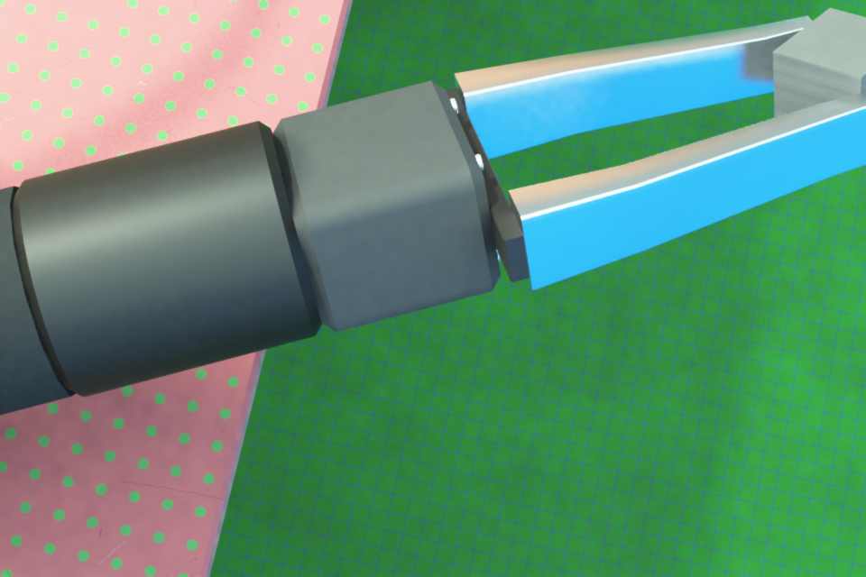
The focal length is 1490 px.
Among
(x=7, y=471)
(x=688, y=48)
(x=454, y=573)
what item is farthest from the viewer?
(x=454, y=573)

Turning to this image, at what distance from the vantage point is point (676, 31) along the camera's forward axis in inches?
49.05

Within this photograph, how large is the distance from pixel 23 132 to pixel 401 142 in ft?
0.599

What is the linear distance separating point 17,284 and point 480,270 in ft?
0.433

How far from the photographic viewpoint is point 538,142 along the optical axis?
1.598 feet

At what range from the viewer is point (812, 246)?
1.220 metres

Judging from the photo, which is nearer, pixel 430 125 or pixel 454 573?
pixel 430 125

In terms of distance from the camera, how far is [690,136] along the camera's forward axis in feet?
4.031

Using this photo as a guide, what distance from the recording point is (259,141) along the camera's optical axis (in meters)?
0.430

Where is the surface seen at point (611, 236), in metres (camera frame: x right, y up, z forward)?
(0.051, 0.015, 0.427)

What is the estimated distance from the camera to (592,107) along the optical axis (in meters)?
0.482

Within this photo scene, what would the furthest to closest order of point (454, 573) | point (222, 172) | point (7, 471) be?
point (454, 573) > point (7, 471) > point (222, 172)

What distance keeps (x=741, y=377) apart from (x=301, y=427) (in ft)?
1.158

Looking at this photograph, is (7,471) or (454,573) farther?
(454,573)

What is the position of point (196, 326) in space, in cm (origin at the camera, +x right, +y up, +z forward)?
(-6.8, -1.1, 42.5)

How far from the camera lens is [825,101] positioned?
17.79 inches

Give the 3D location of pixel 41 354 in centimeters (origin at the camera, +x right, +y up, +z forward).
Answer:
(-11.1, -1.9, 42.1)

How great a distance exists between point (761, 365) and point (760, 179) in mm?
785

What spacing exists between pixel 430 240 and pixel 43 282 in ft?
0.359

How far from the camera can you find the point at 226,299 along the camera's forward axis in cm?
42.2

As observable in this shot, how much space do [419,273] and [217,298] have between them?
0.059 meters

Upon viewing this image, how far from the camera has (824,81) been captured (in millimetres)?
448
